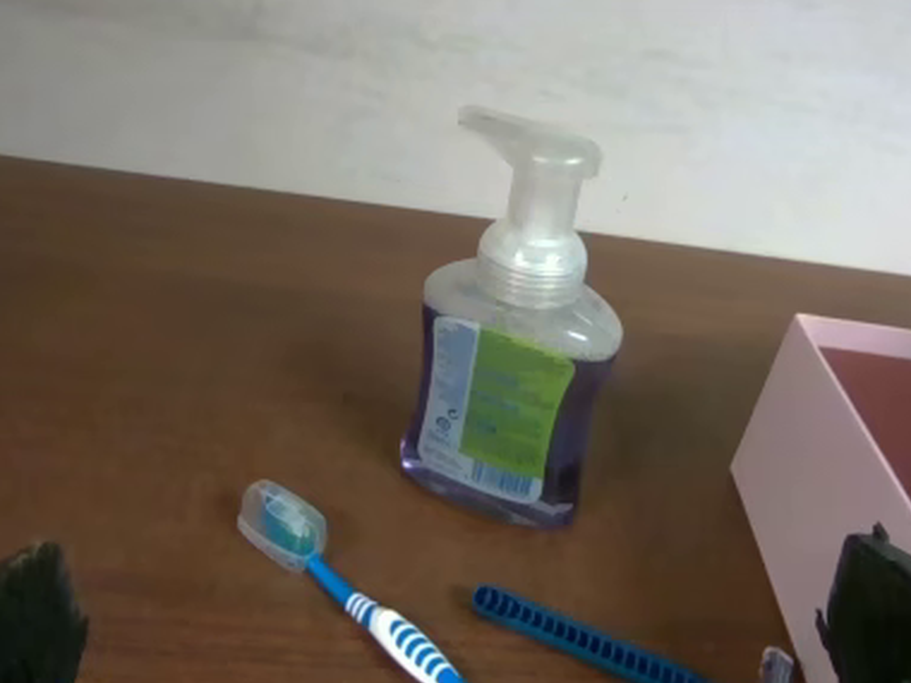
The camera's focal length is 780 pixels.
The depth at the blue-and-white toothbrush is 299 millimetres.
The straight-line distance between the gripper tips and the bottle seen at [523, 331] is 199 millimetres.
